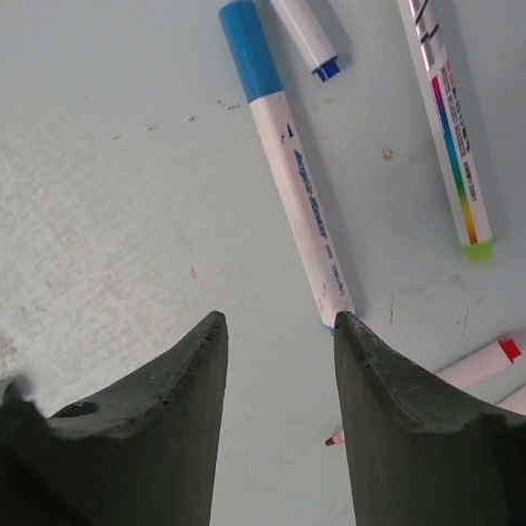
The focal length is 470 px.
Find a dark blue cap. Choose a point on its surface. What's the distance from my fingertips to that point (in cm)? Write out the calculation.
Where the fingertips would meet: at (278, 320), depth ≈ 14.9 cm
Dark blue cap: at (240, 21), depth ≈ 14.8 cm
Forward = object depth - fingertip depth = 14.8 - 14.9 = -0.1 cm
Right of the fingertips ≈ -1.2 cm
Down from the fingertips ≈ -9.4 cm
Distance = √(forward² + right² + down²) = √((-0.1)² + (-1.2)² + (-9.4)²) = 9.5 cm
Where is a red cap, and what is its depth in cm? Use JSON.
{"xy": [511, 350], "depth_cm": 17.5}
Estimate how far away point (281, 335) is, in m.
0.19
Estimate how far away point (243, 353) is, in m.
0.20
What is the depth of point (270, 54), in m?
0.15
